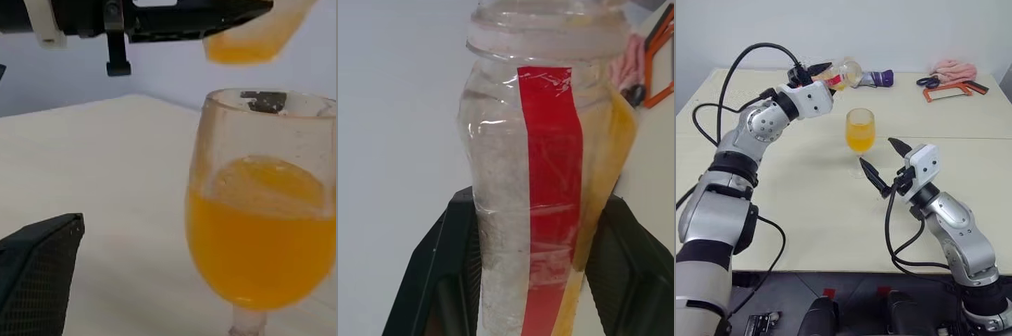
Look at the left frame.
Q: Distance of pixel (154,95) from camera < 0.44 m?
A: No.
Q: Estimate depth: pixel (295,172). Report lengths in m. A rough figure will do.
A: Its depth is about 0.17 m.
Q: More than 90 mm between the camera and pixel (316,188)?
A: Yes.
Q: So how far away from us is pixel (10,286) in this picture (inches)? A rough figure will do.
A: Close to 3 in.
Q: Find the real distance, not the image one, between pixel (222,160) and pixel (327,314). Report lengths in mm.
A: Looks like 195 mm.
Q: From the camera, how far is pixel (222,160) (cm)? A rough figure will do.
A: The camera is 18 cm from pixel (222,160).
